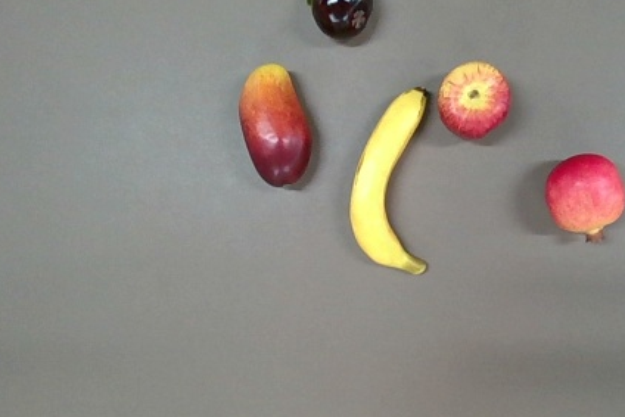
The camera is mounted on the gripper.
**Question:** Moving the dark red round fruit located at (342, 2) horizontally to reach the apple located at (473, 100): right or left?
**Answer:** right

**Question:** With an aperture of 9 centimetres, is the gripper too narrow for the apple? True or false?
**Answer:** false

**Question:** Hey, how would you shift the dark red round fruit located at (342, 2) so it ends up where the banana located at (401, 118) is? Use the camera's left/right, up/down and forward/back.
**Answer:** right 5.7 centimetres, then down 10.5 centimetres, then forward 2.5 centimetres

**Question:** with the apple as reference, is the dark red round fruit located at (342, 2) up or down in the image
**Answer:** up

